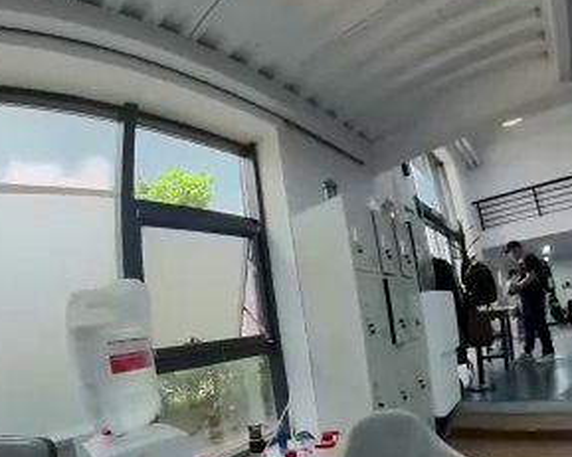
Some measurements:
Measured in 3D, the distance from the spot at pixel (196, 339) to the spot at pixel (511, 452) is 2.15 metres.
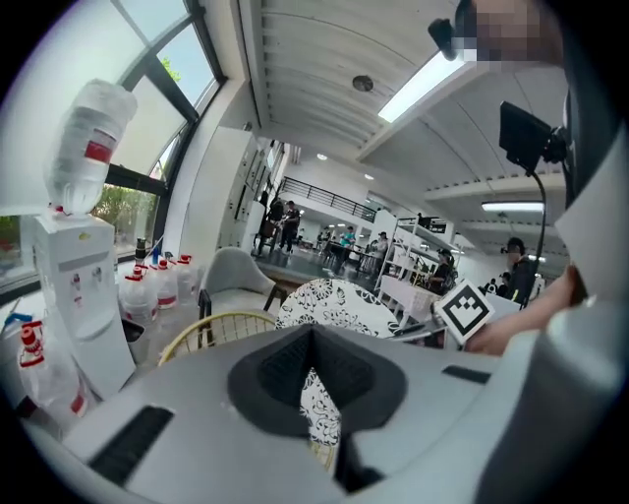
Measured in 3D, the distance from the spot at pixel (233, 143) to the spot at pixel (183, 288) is 1.45 metres.
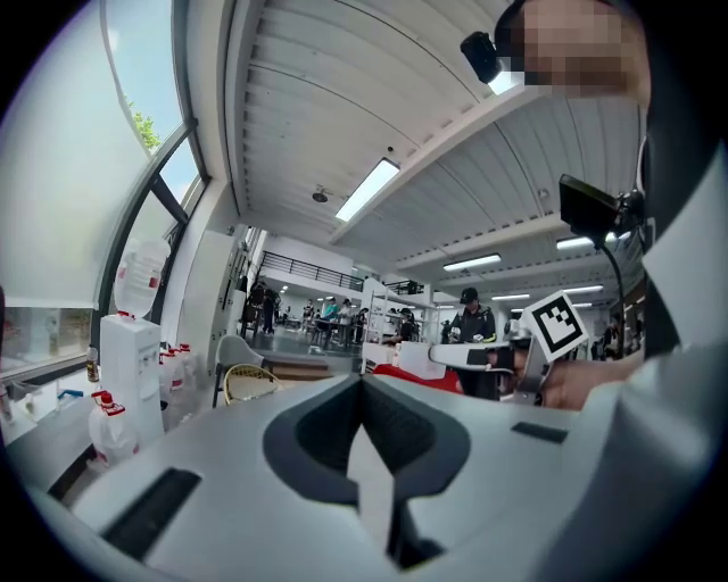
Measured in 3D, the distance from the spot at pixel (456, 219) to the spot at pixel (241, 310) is 3.89 metres.
